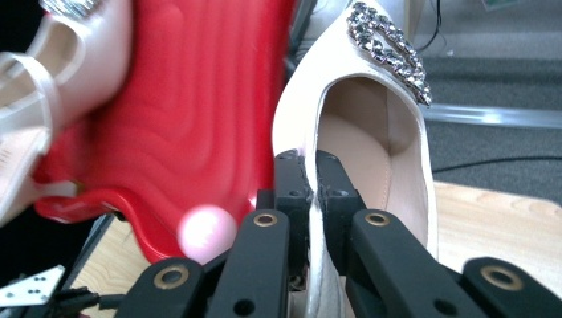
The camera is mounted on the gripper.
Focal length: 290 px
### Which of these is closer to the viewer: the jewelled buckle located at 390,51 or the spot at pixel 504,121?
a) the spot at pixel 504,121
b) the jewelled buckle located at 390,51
b

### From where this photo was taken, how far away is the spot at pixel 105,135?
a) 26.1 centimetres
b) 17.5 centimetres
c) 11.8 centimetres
a

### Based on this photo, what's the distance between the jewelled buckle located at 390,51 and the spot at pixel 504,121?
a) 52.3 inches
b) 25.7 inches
a

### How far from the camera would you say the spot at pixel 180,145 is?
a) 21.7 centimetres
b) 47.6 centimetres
a

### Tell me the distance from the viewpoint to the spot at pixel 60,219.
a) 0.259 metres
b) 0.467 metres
a

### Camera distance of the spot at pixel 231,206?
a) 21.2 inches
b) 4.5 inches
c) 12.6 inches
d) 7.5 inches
d

